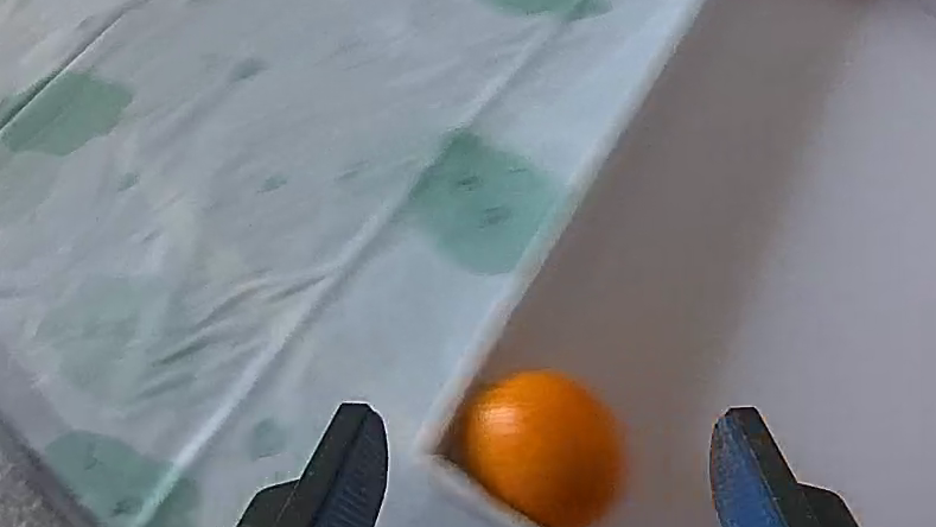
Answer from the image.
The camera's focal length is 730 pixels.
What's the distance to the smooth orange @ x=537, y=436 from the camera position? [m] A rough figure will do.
About 0.16 m
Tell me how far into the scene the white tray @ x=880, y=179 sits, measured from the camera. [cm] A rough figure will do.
About 24 cm
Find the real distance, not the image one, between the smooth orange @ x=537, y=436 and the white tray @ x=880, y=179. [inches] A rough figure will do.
About 6 in
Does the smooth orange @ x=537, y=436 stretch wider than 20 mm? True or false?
True
